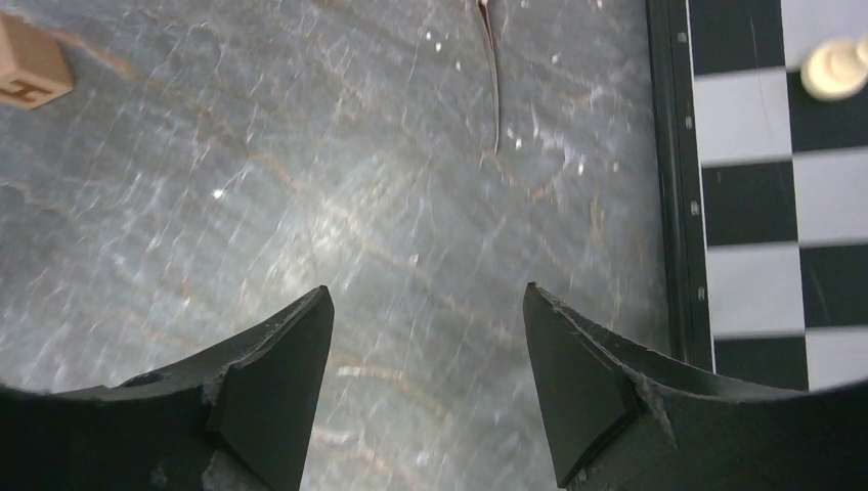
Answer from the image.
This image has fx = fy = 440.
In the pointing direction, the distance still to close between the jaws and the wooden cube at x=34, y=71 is 4.7 in.
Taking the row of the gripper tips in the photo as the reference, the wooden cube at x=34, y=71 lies above it.
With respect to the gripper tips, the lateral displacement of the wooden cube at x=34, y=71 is 7.5 in left.
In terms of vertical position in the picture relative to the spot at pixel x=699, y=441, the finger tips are further up.
